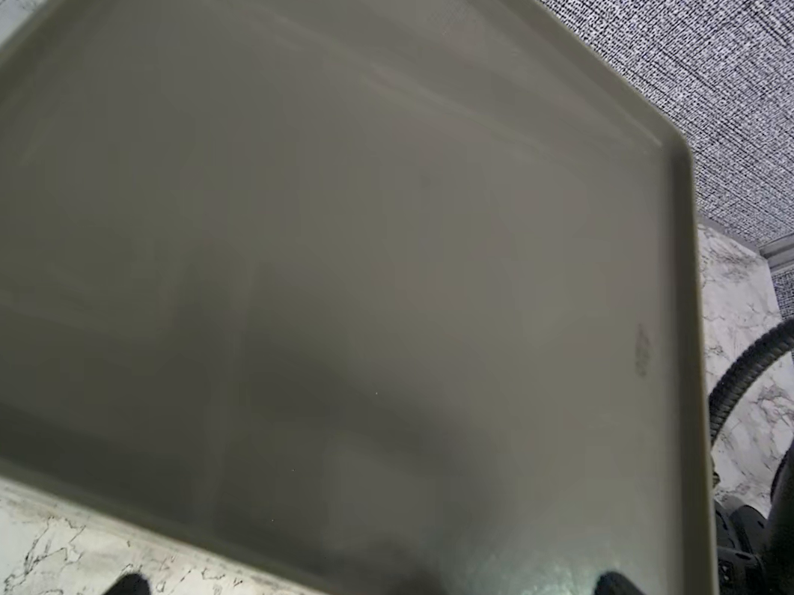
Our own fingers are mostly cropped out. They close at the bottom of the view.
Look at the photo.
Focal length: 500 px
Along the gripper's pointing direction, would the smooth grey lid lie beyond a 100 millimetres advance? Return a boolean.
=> False
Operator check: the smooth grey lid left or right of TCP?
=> Left.
